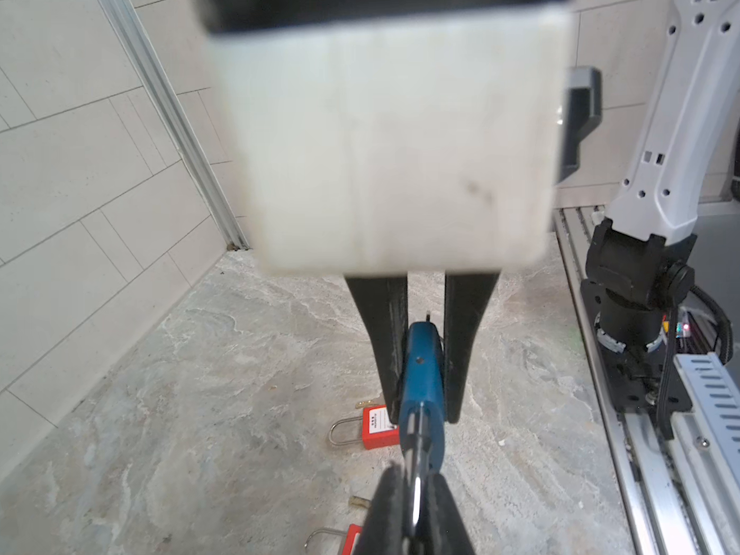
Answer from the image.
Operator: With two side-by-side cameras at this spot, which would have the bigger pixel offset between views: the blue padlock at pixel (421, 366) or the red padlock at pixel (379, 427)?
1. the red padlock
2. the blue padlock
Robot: 2.
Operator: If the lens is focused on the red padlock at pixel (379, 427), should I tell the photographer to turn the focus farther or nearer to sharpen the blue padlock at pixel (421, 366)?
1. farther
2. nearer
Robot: 2.
